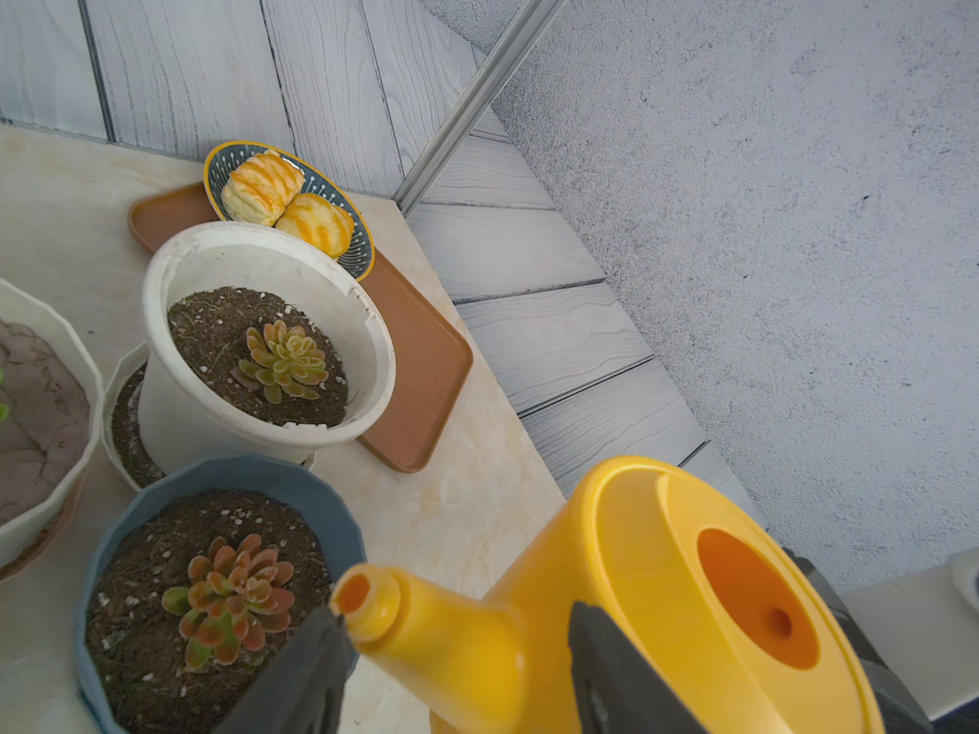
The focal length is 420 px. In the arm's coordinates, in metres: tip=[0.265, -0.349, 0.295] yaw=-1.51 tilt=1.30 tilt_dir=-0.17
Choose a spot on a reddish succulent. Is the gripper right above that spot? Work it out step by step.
Reddish succulent: pixel (233, 600)
Going straight down, the gripper lands at: (189, 713)
Offset right in the image: about 0.000 m
Offset up in the image: about 0.043 m
Image right, in the arm's axes = (cos(yaw), sin(yaw)) = (cos(-1.51), sin(-1.51)) = (0.061, -0.998)
Image up, in the arm's axes = (-sin(yaw), cos(yaw)) = (0.998, 0.061)
Move = offset right * image right + offset up * image up = 0.000 * (0.061, -0.998) + 0.043 * (0.998, 0.061) = (0.043, 0.003) m
Target = tip + move = (0.265, -0.349) + (0.043, 0.003) = (0.308, -0.346) m
Distance to move = sqrt(0.043^2 + 0.003^2) = 0.043 m
Lined up (within 0.02 m)? 0.043 >= 0.02, so no
